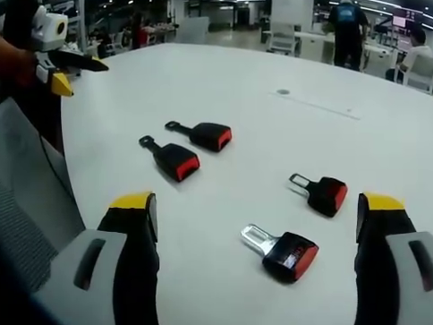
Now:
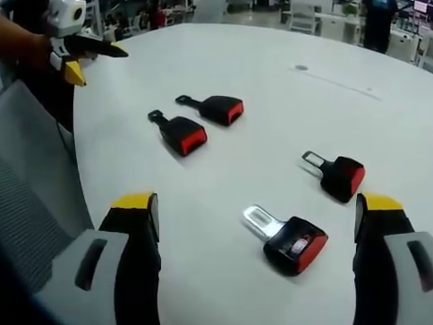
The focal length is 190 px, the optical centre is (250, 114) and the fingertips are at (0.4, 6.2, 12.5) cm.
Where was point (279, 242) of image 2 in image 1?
[276, 255]
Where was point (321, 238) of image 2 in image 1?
[312, 249]
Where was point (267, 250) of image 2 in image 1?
[266, 262]
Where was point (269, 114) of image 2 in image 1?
[256, 139]
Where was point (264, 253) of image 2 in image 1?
[263, 266]
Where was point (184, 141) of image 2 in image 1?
[179, 167]
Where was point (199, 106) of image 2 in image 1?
[189, 132]
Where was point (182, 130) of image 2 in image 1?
[176, 157]
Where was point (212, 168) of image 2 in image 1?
[207, 193]
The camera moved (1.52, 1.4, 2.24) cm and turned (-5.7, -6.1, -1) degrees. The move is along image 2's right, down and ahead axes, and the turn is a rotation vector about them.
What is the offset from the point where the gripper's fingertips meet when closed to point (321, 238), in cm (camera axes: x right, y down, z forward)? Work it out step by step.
In image 1: (312, 249)
Lens distortion: too large to triangulate
Estimated depth ~ 13.6 cm
Right of the camera ~ 6.5 cm
Down from the camera ~ 11.3 cm
From the fingertips = (right, down, depth) - fingertips = (6.5, 11.3, 13.6) - (0.4, 6.2, 12.5) = (6.1, 5.1, 1.1) cm
Between the fingers? no
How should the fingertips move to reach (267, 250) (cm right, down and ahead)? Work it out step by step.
In image 1: (266, 262)
Lens distortion: noticeable, but triangulation still works here
With the camera's turn undone = (266, 262) rotated by (5.7, 6.1, 1) degrees = (283, 236)
Shift in x = 283 - 267 = 16 px
Pixels from centre = 283 - 250 = 33 px
Depth = (focal length * move right - pixels from centre * move ahead) / shift = (190 * 1.52 - 33 * 2.24) / 16 = (288.8 - 73.92) / 16 = 214.88 / 16 = 13.4 cm
Right of the camera ~ 1.6 cm
Down from the camera ~ 11.9 cm
From the fingertips = (right, down, depth) - fingertips = (1.6, 11.9, 13.4) - (0.4, 6.2, 12.5) = (1.2, 5.7, 0.9) cm
Between the fingers? no
